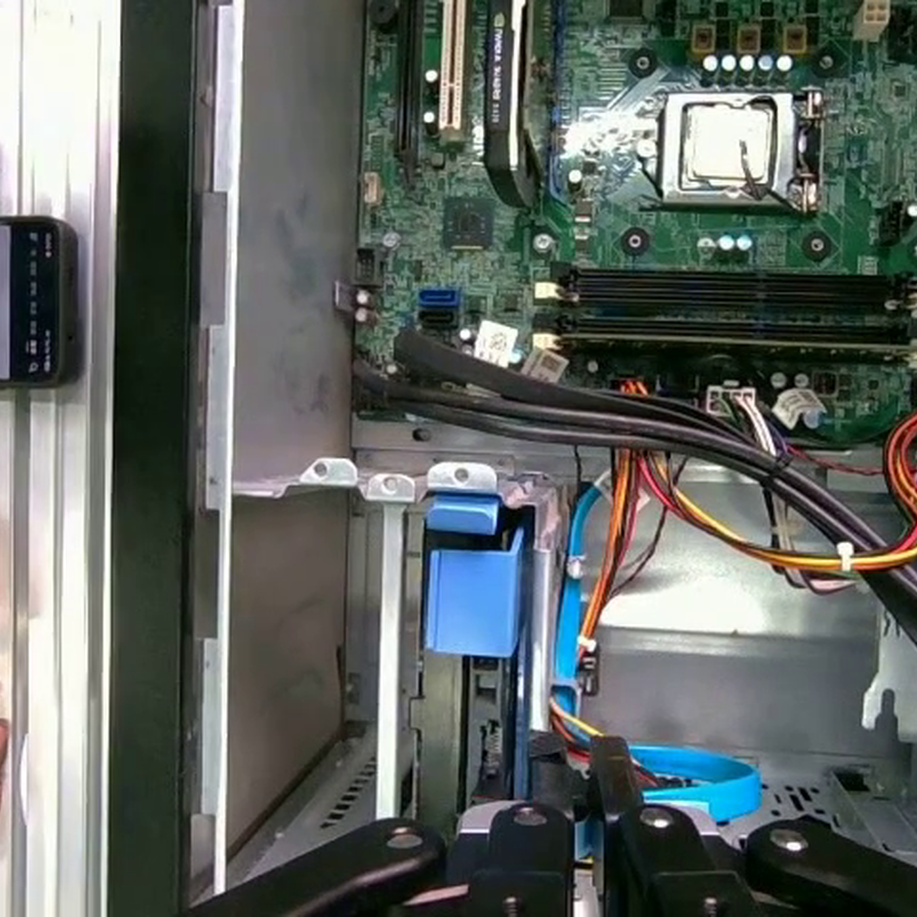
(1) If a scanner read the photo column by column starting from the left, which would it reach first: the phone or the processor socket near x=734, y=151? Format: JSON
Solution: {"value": "the phone"}
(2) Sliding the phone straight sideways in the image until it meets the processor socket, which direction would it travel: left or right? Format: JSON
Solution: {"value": "right"}
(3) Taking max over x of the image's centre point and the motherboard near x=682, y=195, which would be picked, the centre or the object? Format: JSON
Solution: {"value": "the object"}
